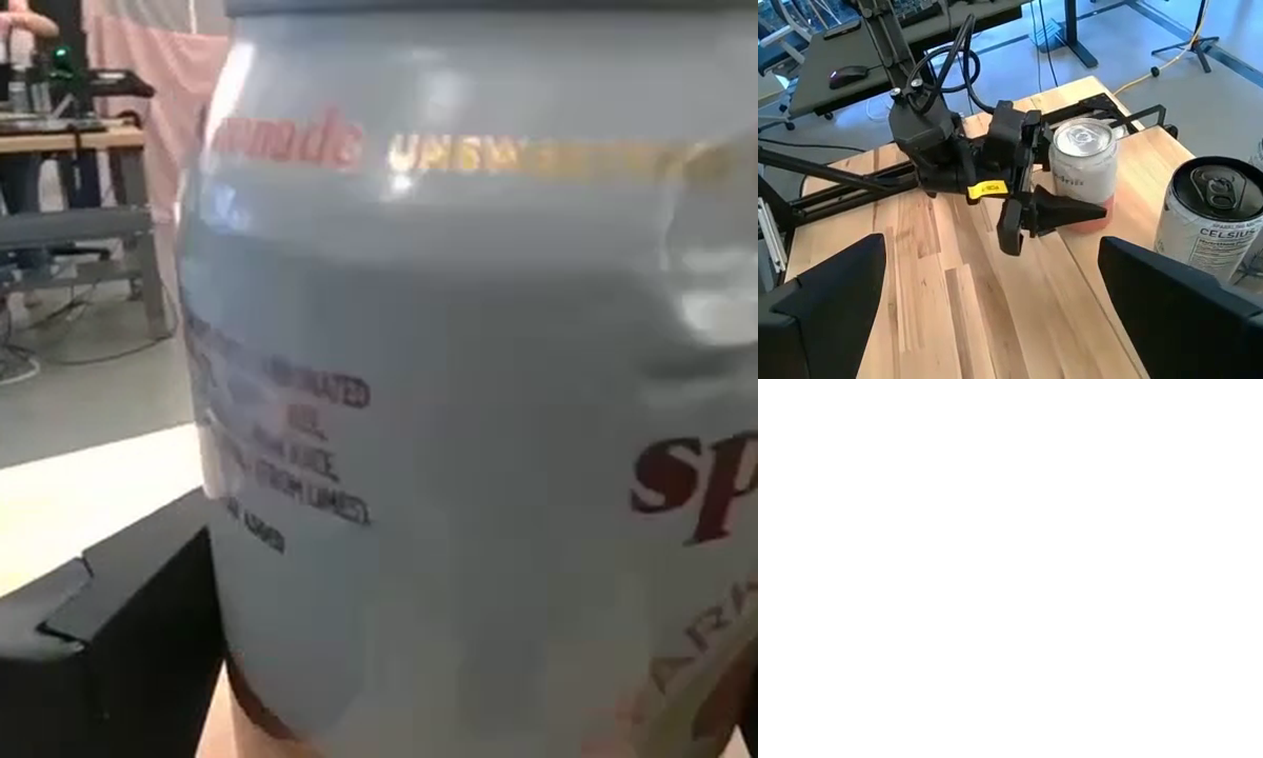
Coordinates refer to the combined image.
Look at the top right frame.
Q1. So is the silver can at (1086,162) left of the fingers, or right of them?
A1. right

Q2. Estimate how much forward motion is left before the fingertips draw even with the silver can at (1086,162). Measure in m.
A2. approximately 0.206 metres

